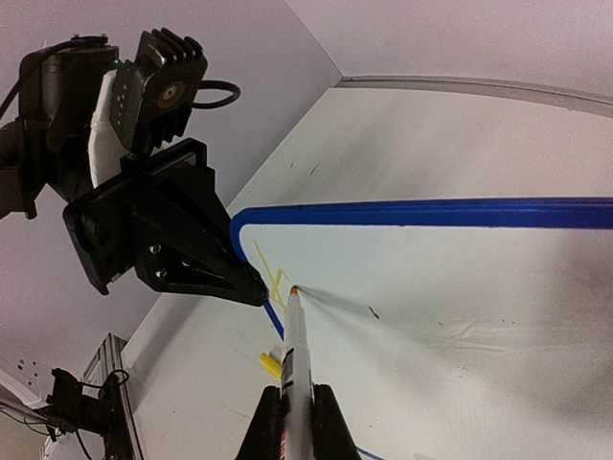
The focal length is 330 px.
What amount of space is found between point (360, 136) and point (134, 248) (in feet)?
1.288

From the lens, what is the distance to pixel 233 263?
15.9cm

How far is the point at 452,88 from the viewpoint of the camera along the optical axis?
426mm

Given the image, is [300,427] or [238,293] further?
[238,293]

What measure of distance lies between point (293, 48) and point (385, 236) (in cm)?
62.8

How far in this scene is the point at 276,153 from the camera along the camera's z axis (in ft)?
2.035

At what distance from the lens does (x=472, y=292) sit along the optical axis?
8.7 cm

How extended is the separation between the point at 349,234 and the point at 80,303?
642 mm

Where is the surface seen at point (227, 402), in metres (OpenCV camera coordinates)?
(-0.086, 0.207, 0.353)

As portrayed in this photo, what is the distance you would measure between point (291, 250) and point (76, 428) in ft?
1.747

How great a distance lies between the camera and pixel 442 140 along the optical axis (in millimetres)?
373

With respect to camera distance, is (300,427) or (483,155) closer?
(300,427)

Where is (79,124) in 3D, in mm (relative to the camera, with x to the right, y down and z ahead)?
(-145, -70, 176)

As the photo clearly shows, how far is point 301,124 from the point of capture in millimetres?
629

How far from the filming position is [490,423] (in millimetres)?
112

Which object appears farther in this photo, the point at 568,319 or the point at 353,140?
the point at 353,140

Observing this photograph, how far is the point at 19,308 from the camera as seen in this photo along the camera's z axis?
0.471m

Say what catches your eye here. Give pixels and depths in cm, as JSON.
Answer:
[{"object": "marker", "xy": [295, 349], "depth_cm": 10.8}]
